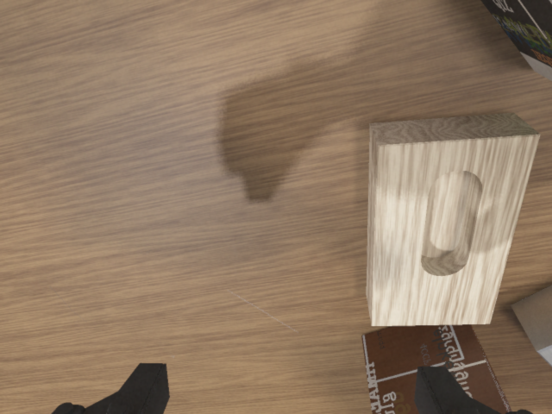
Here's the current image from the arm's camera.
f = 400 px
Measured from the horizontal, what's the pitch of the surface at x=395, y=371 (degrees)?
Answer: 90 degrees
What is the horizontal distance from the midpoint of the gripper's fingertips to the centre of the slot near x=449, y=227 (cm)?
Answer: 6.7 cm
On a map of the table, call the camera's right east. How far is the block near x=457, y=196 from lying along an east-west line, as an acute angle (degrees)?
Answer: 84 degrees
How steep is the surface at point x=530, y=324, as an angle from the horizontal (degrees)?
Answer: 90 degrees
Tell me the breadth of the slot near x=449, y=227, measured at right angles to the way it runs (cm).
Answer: 1.9 cm
